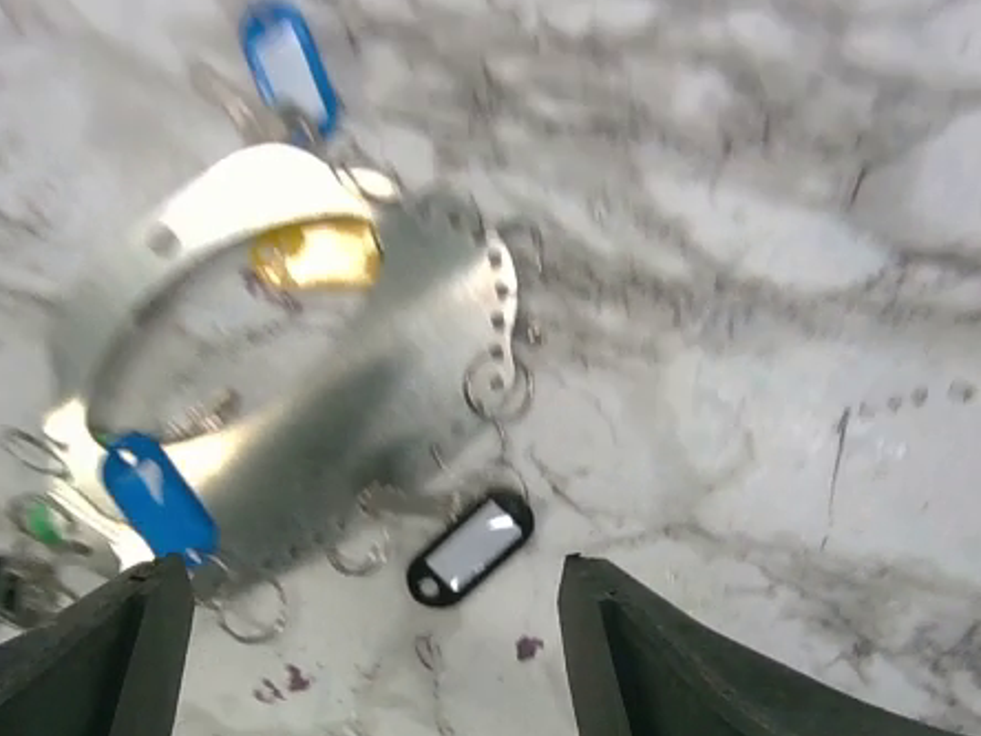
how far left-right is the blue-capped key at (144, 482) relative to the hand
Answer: Probably 78 millimeters left.
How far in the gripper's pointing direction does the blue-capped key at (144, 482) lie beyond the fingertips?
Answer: The blue-capped key at (144, 482) is 96 millimeters ahead.
